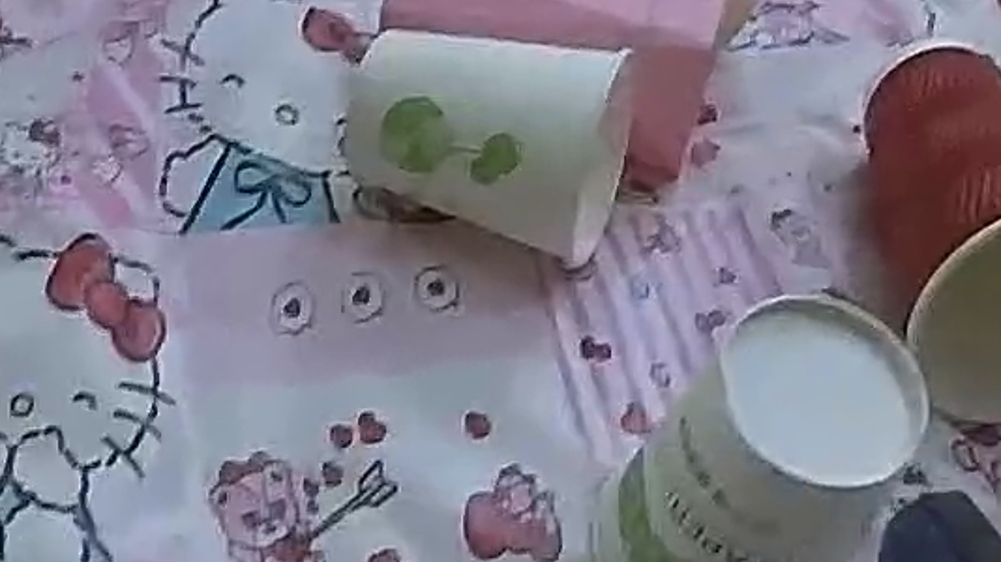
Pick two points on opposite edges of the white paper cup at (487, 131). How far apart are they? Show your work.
True size ~ 5.7 cm
Opposite edges: (478, 224), (496, 39)
Apparent size = sqrt((496 - 478)**2 + (224 - 39)**2) = 186 px
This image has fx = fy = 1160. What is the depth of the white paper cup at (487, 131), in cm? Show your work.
Depth = focal length * true size / apparent size = 1160 * 5.7 / 186 = 35.5 cm
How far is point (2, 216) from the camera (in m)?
0.365
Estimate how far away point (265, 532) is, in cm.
30.1
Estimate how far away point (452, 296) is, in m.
0.361
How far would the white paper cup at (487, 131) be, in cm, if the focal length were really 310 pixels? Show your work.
Depth = focal length * true size / apparent size = 310 * 5.7 / 186 = 9.5 cm
